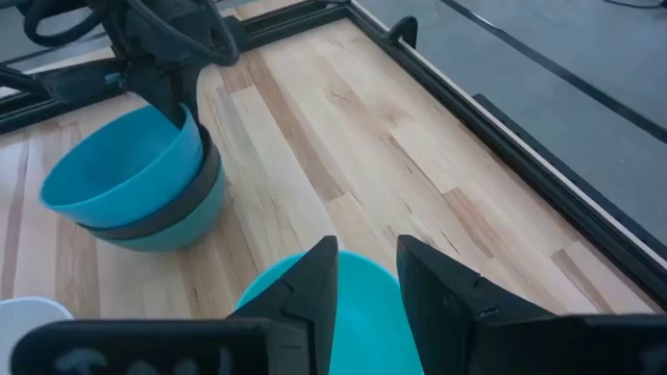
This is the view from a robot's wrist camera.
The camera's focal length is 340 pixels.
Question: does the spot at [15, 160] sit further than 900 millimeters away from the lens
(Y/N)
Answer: N.

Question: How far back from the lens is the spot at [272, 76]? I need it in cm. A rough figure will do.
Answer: 57 centimeters.

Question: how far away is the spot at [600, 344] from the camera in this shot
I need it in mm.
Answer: 35 millimeters.

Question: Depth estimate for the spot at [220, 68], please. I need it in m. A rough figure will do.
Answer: 0.59 meters.

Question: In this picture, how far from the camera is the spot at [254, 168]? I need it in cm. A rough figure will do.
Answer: 45 centimeters.

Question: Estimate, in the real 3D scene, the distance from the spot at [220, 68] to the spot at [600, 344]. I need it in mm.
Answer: 647 millimeters.

